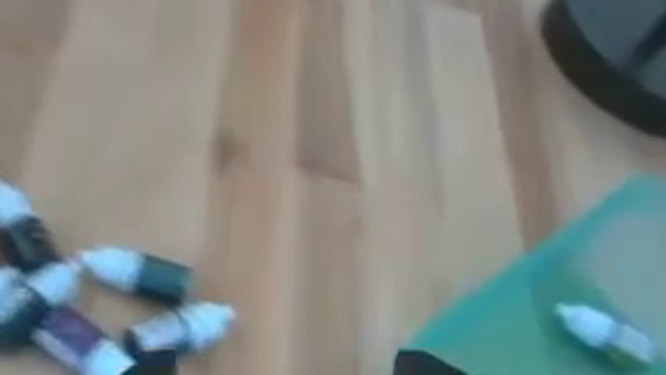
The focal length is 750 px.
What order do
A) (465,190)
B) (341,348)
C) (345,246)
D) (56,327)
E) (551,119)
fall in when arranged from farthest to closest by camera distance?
(551,119) > (465,190) > (345,246) > (341,348) > (56,327)

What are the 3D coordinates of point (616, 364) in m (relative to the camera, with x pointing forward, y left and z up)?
(0.392, -0.138, -0.089)

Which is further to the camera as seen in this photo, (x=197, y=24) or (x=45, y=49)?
(x=197, y=24)

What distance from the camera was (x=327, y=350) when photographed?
1.101 feet

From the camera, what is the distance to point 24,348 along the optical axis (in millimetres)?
276

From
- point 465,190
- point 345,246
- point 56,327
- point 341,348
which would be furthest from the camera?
point 465,190

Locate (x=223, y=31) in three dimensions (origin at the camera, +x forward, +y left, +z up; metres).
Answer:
(0.446, 0.066, 0.091)

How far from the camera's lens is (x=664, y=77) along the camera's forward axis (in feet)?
1.745

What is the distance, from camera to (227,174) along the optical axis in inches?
14.85

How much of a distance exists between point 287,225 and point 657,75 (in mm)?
294

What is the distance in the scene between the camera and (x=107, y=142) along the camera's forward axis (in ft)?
1.186

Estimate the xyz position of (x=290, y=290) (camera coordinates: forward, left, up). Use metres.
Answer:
(0.348, 0.021, -0.048)

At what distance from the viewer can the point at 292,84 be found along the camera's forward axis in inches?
17.25

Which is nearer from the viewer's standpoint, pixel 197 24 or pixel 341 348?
pixel 341 348

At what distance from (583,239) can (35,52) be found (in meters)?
0.294

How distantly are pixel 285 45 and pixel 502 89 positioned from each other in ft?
0.478

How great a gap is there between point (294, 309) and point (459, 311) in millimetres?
86

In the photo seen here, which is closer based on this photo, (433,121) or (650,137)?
(433,121)

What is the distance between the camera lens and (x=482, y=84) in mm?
503

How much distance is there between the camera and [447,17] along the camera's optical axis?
0.537 metres

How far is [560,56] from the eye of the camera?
0.543m

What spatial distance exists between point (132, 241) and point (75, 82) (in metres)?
0.101

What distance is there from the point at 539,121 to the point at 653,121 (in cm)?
8.2
